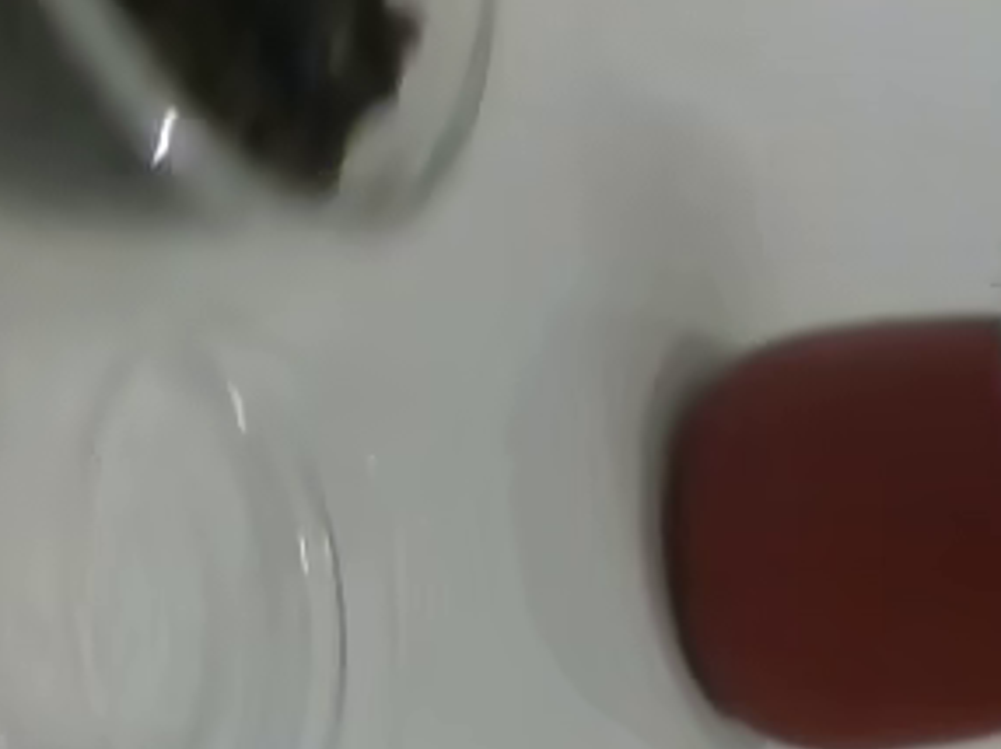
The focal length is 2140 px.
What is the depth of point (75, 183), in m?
0.213
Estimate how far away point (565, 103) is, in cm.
43.5
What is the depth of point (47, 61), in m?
0.192
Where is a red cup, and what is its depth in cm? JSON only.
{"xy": [887, 586], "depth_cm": 42.1}
